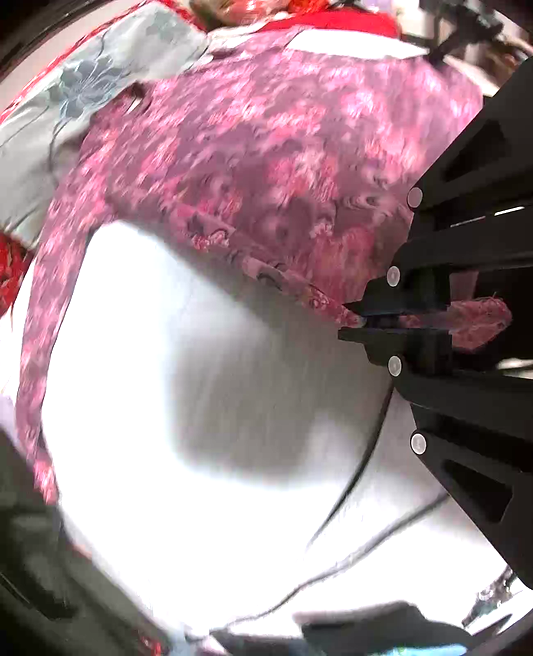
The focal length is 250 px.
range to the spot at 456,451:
1.9 in
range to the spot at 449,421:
2.4 in
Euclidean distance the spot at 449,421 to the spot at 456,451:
0.5 in
